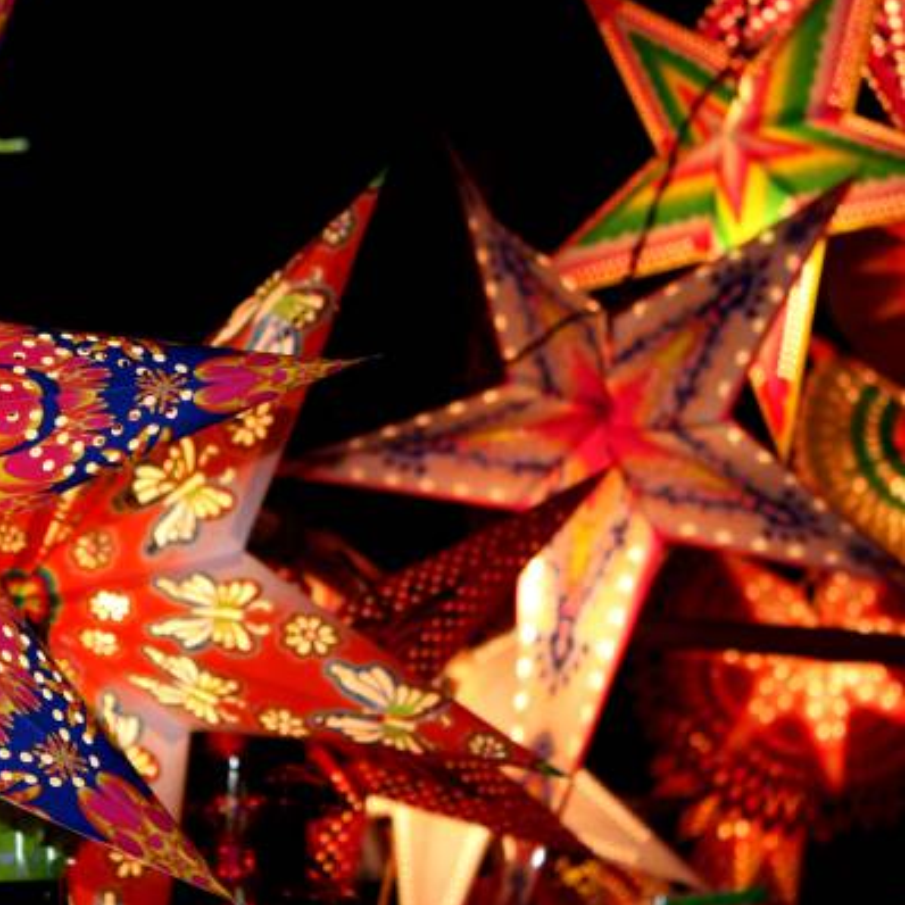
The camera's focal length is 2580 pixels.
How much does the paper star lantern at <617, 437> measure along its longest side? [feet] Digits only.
1.8

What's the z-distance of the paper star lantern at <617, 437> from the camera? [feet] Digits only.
7.8

